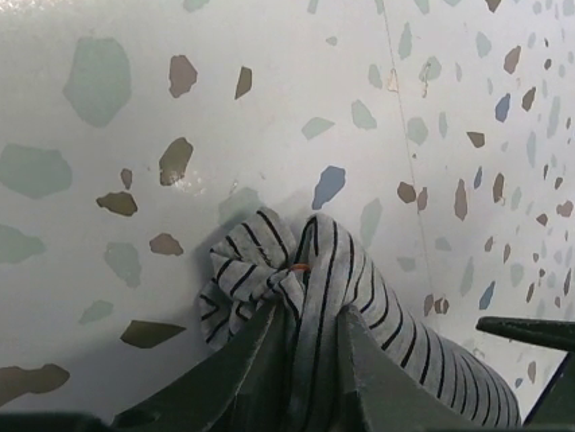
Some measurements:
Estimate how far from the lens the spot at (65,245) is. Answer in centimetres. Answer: 13 centimetres
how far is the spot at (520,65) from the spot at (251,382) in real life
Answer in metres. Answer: 0.25 metres
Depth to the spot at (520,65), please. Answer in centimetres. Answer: 27 centimetres
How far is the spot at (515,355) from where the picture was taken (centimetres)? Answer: 32 centimetres
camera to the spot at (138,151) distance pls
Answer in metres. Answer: 0.14 metres
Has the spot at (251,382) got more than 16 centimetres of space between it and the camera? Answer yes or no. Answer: No
